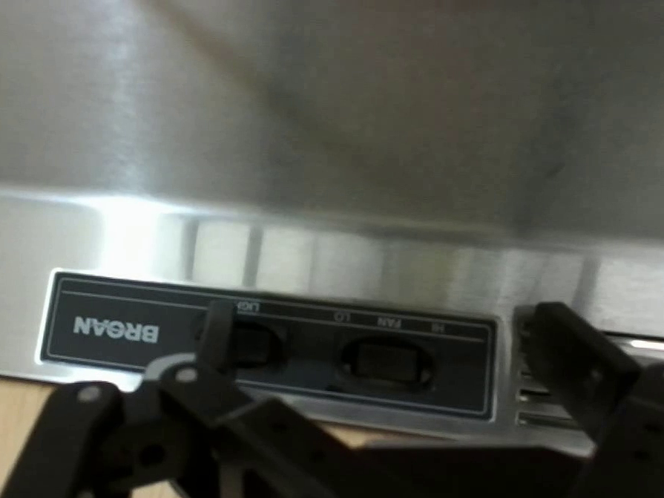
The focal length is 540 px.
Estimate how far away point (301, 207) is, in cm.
17.2
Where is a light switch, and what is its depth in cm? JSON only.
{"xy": [254, 345], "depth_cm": 17.0}
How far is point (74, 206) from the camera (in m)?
0.187
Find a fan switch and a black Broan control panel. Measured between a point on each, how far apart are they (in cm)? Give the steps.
Fan switch: at (388, 364), depth ≈ 16.1 cm
Black Broan control panel: at (450, 370), depth ≈ 16.3 cm
Offset across the image ≈ 1.9 cm
Depth offset = 16.3 − 16.1 = 0.2 cm
Straight-line distance = √(offset across the image² + depth offset²) = √(1.9² + 0.2²) = 1.9 cm
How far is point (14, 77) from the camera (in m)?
0.139
